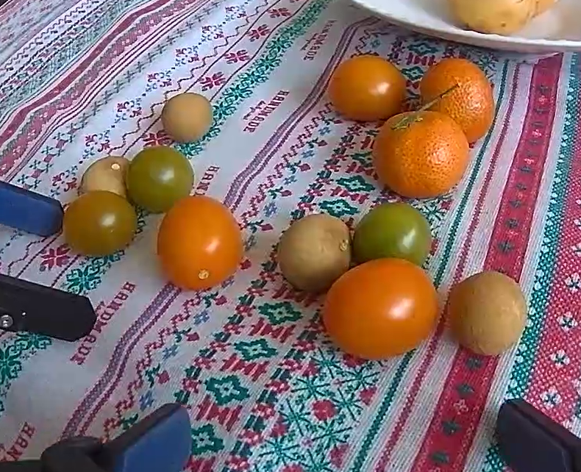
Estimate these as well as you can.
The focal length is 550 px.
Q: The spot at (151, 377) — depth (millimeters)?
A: It's roughly 180 mm from the lens.
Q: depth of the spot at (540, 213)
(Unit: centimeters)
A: About 19.5 cm.
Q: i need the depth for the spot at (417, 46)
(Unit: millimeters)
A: 286 mm.
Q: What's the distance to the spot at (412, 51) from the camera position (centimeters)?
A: It's 28.7 cm away.
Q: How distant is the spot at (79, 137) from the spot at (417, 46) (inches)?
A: About 7.6 in apart.
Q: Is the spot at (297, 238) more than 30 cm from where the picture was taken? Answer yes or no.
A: No
